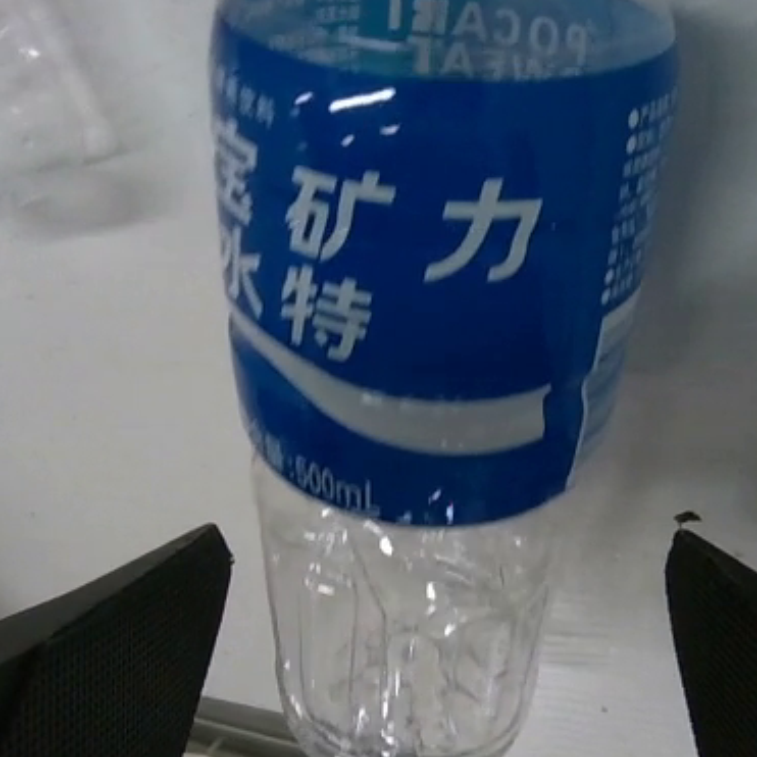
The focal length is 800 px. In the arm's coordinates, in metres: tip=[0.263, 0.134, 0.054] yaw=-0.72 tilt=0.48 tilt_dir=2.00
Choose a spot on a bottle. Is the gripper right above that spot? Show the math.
Bottle: at (437, 300)
Going straight down, the gripper lands at: (533, 419)
Offset right in the picture ≈ 0.009 m (measured in the arm's xy plane; from this camera angle, the point appears left of the landing spot)
Offset up in the picture ≈ 0.061 m
Picture right, in the arm's axes = (cos(yaw), sin(yaw)) = (cos(-0.72), sin(-0.72)) = (0.752, -0.659)
Picture up, in the arm's axes = (-sin(yaw), cos(yaw)) = (0.659, 0.752)
Move = offset right × picture right + offset up × picture up = 0.009 × (0.752, -0.659) + 0.061 × (0.659, 0.752) = (0.047, 0.040) m
New position = tip + move = (0.263, 0.134) + (0.047, 0.040) = (0.310, 0.174) m
Distance to move = √(0.047² + 0.040²) = 0.062 m
Lined up (within 0.02 m)? 0.062 ≥ 0.02, so no
